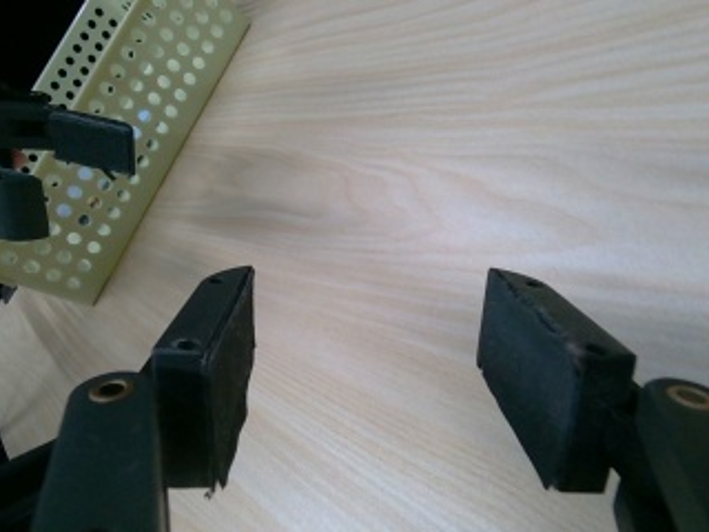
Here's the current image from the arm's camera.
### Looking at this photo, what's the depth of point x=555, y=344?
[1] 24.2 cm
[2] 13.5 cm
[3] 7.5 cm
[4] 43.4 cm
3

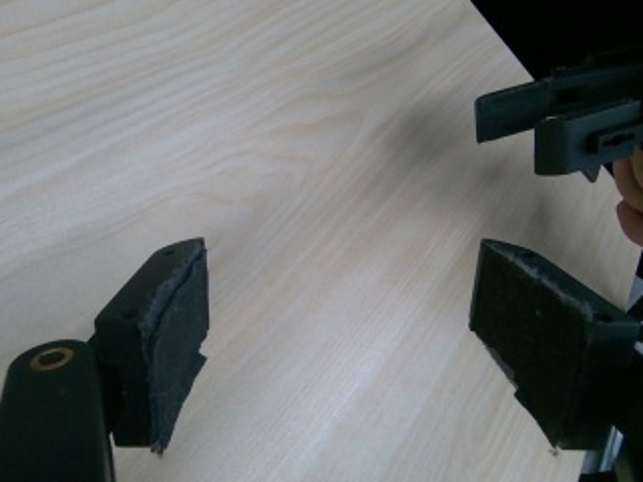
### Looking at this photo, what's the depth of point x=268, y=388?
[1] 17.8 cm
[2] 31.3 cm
1

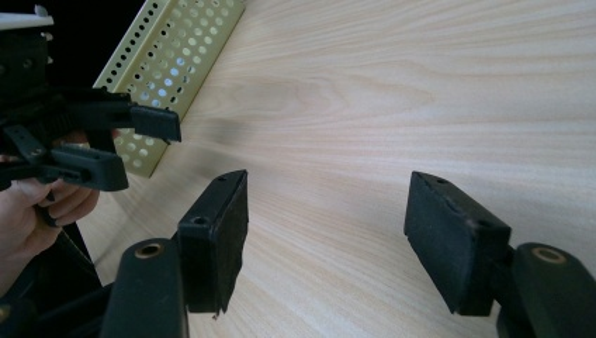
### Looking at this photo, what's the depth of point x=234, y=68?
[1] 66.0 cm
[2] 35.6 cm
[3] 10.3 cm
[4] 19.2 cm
2

